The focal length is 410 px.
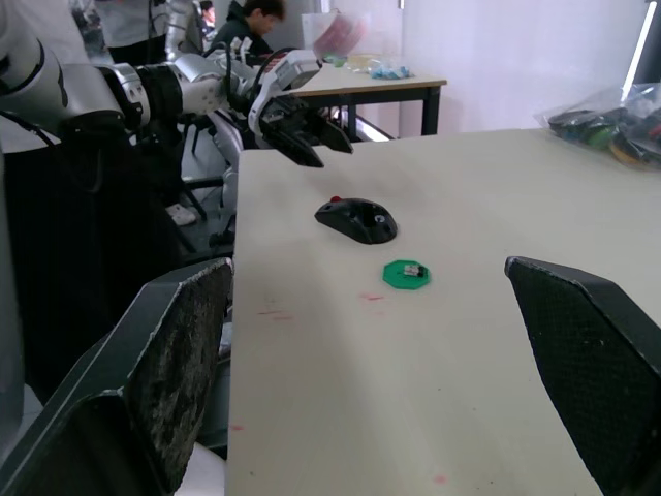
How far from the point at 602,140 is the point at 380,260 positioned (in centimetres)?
55.5

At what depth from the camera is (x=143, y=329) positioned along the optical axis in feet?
0.21

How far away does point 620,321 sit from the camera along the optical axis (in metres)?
0.07

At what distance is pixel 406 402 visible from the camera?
10.66 inches

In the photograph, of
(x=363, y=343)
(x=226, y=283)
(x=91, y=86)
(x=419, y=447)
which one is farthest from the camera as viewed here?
(x=91, y=86)

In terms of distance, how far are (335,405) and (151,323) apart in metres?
0.23

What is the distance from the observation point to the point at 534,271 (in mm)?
91

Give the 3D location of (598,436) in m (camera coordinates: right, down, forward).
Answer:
(0.047, 0.033, 0.069)

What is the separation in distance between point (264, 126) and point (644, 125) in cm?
62.9

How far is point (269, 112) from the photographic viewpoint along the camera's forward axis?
1.580 feet

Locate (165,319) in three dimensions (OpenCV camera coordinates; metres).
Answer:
(-0.027, 0.012, 0.066)

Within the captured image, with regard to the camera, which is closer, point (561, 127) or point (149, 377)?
point (149, 377)

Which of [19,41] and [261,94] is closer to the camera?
[19,41]

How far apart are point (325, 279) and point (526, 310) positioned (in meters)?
0.31

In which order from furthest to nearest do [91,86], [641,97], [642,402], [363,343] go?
[641,97], [91,86], [363,343], [642,402]

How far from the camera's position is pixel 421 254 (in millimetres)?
435

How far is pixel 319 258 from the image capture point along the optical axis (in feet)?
1.44

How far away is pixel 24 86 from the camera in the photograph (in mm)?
344

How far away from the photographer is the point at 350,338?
33.0 centimetres

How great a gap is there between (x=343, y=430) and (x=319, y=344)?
0.267 feet

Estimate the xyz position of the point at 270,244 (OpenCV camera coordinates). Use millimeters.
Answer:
(-67, -1, 469)

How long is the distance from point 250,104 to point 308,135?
0.08m
